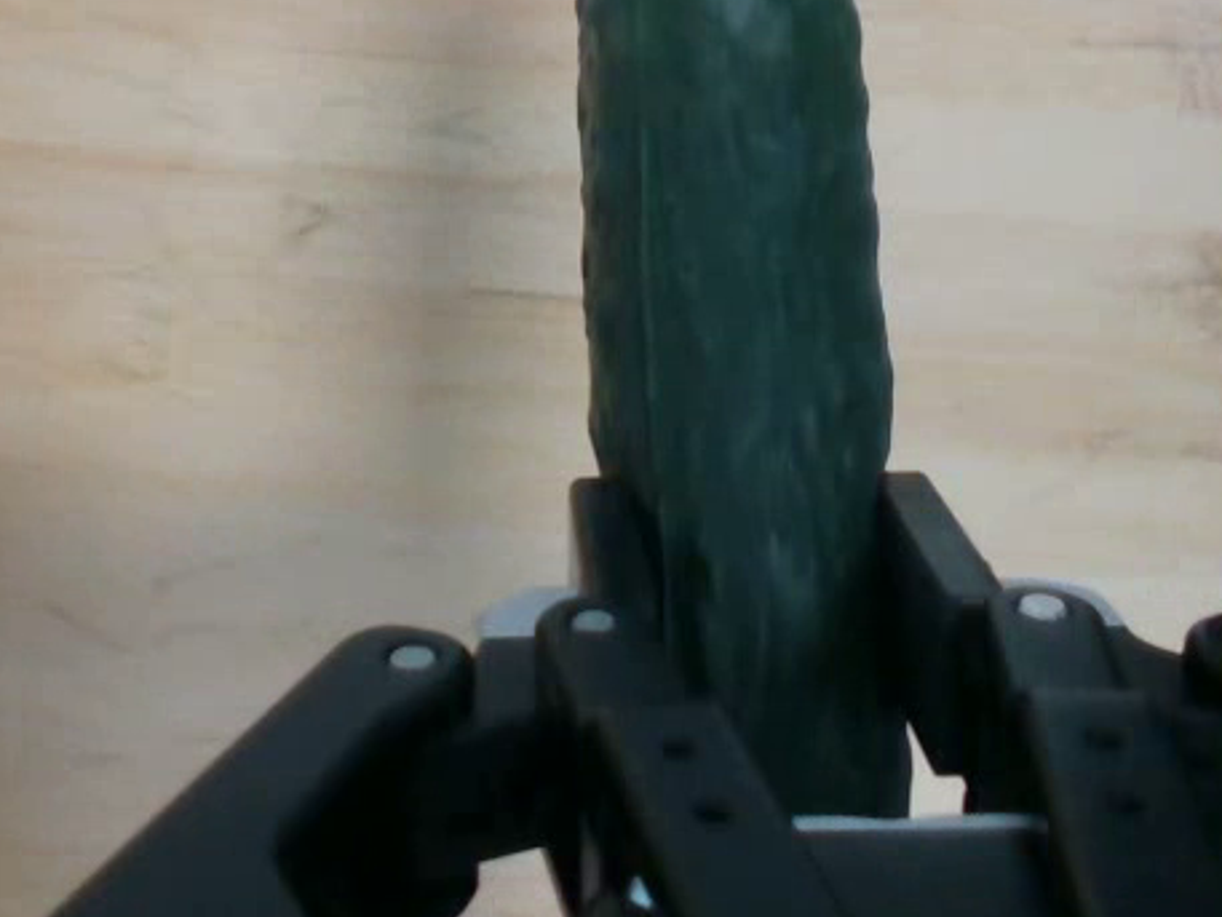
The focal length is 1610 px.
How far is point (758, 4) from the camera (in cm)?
19.0
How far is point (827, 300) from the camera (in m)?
0.187
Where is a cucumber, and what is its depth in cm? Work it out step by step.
Position in the image: (739, 356)
Edge pixels: (587, 299), (878, 287)
Apparent span = sqrt((878 - 587)^2 + (299 - 287)^2) = 291 px
True span: about 3.5 cm
Depth = focal length * true span / apparent span = 1610 * 3.5 / 291 = 19.4 cm
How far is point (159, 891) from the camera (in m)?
0.110
